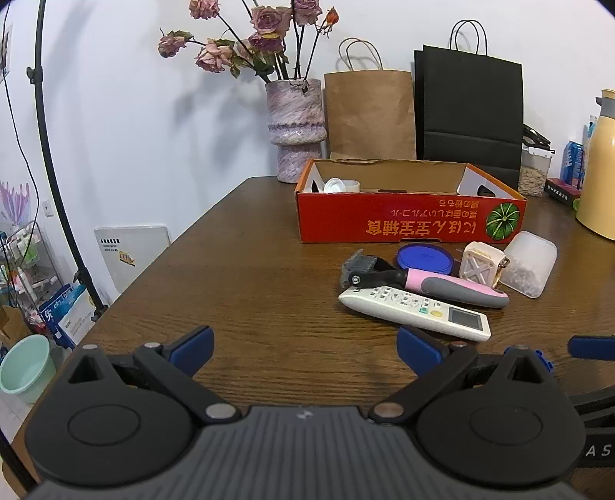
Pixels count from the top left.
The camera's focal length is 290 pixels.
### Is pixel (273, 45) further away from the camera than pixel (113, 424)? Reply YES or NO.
YES

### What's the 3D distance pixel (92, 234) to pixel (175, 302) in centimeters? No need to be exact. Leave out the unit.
106

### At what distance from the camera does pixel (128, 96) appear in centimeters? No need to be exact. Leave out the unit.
68

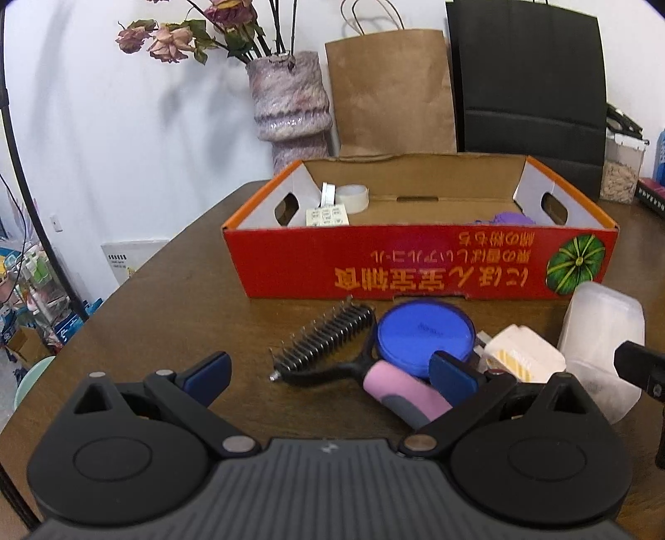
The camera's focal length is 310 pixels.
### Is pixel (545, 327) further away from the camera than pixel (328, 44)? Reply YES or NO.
NO

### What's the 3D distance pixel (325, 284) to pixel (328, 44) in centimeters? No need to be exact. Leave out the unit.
45

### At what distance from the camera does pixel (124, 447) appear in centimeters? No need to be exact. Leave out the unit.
5

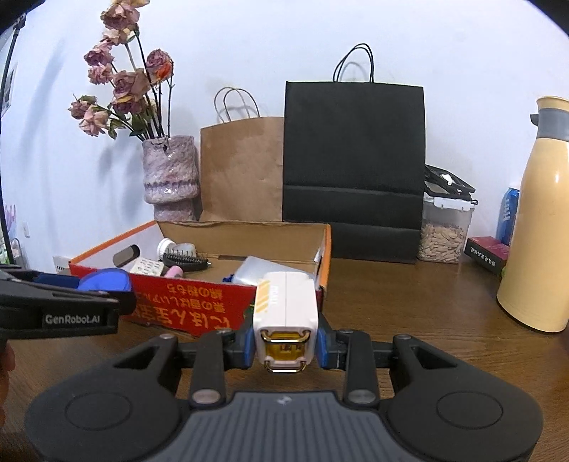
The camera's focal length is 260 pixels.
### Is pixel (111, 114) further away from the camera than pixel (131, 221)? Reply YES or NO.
NO

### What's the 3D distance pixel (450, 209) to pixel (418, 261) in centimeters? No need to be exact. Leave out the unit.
11

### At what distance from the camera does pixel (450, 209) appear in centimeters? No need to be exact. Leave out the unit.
40

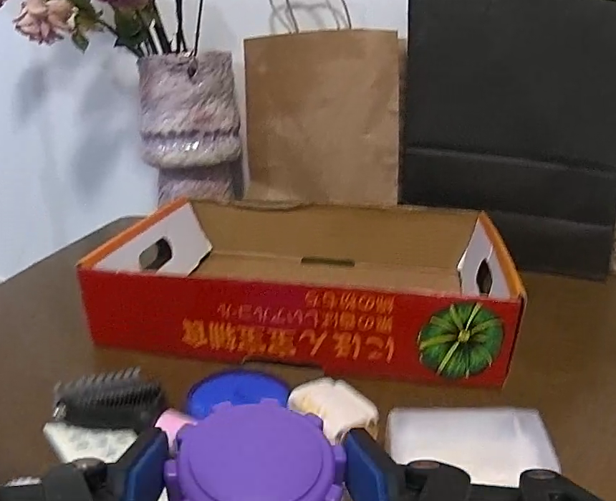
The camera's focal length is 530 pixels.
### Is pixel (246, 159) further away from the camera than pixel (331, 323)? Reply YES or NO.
YES

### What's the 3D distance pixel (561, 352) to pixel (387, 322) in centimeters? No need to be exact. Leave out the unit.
17

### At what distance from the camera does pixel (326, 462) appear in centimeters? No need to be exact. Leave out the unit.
12

